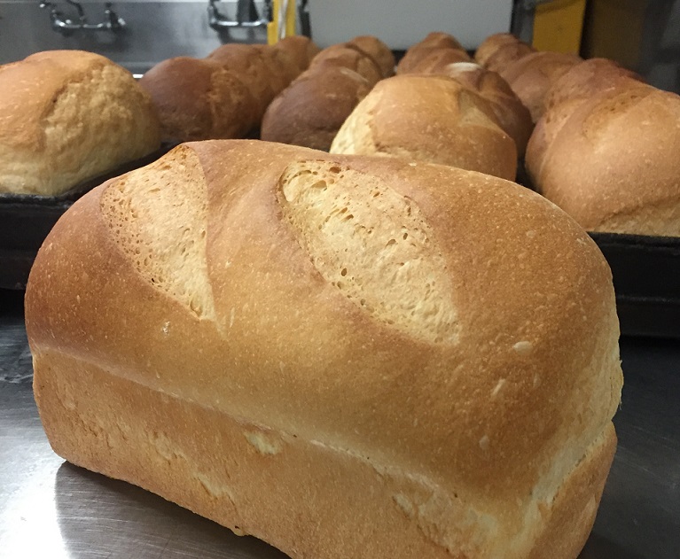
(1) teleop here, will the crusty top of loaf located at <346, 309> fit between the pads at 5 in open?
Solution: Yes.
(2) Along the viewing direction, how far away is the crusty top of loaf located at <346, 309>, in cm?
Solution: 32.2 cm.
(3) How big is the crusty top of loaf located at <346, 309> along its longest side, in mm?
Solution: 210 mm.
